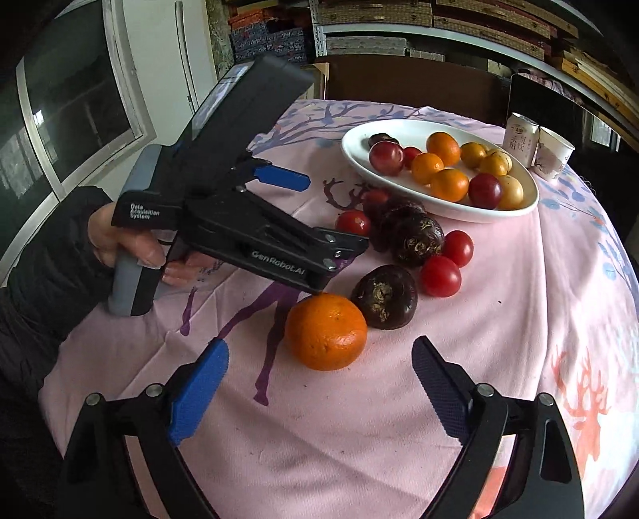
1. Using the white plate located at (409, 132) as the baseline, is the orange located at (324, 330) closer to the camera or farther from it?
closer
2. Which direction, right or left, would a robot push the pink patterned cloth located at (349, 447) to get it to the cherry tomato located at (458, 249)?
right
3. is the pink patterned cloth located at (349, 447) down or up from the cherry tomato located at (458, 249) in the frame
down
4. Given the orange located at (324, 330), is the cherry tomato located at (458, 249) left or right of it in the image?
right
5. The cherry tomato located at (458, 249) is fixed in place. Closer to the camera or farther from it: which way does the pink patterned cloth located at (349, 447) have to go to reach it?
farther
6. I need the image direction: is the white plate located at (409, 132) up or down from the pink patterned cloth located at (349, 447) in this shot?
up
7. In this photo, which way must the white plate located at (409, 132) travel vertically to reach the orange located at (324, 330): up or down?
down
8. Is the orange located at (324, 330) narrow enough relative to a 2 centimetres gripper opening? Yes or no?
no
